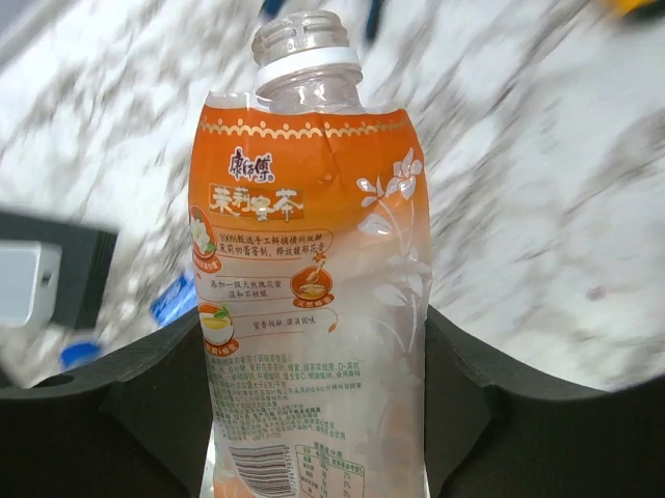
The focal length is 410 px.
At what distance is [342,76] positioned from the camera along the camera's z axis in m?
0.105

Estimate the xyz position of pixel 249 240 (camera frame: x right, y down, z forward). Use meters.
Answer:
(-0.020, -0.003, 0.096)

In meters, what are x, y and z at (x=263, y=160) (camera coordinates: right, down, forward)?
(-0.017, -0.021, 0.093)

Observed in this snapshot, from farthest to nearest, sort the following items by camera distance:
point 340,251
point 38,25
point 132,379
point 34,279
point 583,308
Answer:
point 38,25, point 34,279, point 583,308, point 340,251, point 132,379

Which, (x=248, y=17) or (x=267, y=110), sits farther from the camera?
(x=248, y=17)

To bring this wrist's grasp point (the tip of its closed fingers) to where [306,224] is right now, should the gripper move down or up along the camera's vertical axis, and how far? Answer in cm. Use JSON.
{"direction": "up", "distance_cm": 2.6}

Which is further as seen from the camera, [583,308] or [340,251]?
[583,308]

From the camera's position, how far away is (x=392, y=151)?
0.331ft

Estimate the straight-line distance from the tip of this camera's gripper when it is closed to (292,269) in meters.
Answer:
0.052

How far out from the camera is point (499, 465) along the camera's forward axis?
0.218ft

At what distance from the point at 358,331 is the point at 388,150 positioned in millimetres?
47

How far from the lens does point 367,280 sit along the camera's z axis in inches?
4.13

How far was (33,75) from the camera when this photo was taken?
1.452 ft

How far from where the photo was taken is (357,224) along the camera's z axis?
100mm

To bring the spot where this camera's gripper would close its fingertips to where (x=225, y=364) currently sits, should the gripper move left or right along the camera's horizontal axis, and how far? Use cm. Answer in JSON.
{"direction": "left", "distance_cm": 2.3}

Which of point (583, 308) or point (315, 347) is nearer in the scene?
point (315, 347)

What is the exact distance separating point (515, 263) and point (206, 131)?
0.945 feet

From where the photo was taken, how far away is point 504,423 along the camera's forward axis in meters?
0.063

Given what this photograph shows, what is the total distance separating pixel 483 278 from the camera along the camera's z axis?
12.80 inches

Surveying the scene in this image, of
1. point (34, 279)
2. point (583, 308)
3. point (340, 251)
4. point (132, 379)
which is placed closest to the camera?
point (132, 379)

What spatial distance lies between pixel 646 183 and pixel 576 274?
0.292 feet

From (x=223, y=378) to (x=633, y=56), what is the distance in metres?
0.395

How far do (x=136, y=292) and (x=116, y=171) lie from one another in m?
0.124

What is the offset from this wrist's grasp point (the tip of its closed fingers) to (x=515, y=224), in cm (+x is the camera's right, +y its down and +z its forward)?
(15.1, -4.3, 17.7)

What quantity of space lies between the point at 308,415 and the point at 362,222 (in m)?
0.054

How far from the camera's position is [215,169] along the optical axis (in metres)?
0.094

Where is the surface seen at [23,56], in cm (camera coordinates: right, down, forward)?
(-34.8, -22.0, 44.9)
